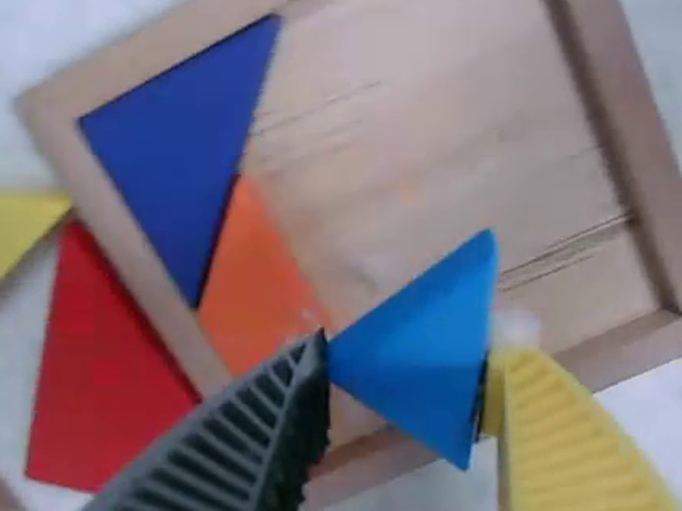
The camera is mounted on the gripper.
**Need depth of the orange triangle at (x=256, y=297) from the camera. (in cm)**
17.3

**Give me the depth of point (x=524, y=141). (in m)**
0.162

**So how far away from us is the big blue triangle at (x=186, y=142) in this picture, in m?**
0.163

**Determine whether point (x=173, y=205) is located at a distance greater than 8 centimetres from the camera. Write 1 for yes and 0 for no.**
1

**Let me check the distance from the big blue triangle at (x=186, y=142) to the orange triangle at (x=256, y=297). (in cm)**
3.9

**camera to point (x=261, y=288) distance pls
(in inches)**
6.8

